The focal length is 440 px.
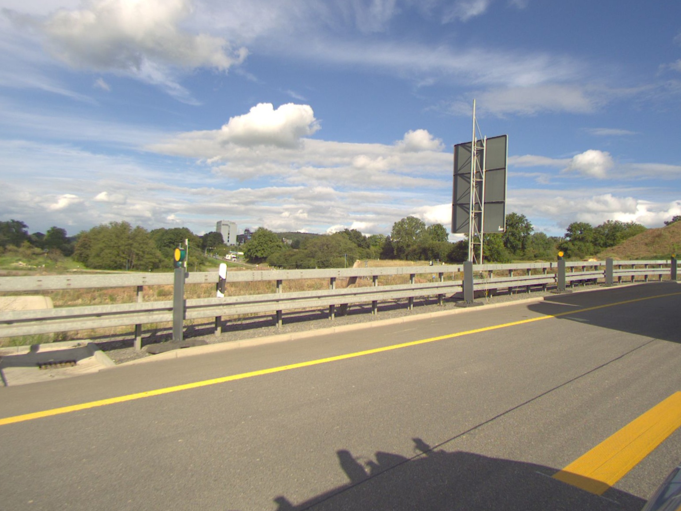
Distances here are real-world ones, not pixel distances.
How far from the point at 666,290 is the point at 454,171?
9.82 metres

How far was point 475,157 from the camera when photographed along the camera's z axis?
46.3ft

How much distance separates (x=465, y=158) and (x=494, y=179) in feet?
4.46

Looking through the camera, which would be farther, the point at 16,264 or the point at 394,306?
the point at 16,264

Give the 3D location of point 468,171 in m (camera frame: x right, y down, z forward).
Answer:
(4.36, -2.75, 14.81)

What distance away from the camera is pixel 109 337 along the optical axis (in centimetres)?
1088

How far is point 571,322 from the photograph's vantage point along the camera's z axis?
9315mm

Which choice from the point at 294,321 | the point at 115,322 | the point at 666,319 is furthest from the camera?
the point at 666,319

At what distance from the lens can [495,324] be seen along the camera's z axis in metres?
9.09

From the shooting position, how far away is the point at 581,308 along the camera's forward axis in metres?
11.8

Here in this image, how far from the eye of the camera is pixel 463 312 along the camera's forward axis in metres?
11.0

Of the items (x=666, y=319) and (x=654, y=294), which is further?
(x=654, y=294)

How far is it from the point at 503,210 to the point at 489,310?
3.87m

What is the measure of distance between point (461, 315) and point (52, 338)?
882cm

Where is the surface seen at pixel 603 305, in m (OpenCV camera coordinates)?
(7.46, 1.35, 12.40)

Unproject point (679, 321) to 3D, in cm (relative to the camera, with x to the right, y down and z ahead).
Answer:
(743, 139, 962)

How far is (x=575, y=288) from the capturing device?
17176 mm

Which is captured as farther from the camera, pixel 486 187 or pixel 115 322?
pixel 486 187

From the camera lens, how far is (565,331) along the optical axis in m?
8.34

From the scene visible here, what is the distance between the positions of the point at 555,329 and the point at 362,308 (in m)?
4.38

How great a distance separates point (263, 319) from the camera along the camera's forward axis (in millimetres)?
9416

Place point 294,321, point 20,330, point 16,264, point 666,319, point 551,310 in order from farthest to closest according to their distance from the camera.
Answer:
1. point 16,264
2. point 551,310
3. point 666,319
4. point 294,321
5. point 20,330

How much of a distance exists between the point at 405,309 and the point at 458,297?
324 centimetres
